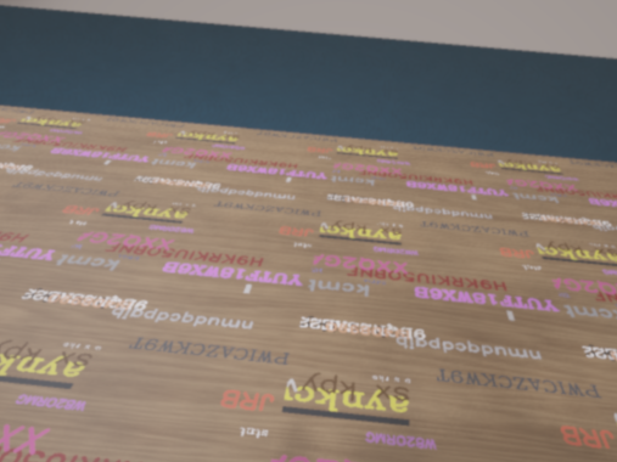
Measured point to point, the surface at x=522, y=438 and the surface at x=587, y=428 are 3.3 centimeters apart.
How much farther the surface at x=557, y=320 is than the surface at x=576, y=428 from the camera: 6.7 centimeters.
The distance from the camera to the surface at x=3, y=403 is 23.8 centimeters.
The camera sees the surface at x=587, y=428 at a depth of 23.3 centimeters.
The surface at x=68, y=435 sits 22.4 centimeters from the camera.
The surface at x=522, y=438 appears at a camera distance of 22.8 centimeters.
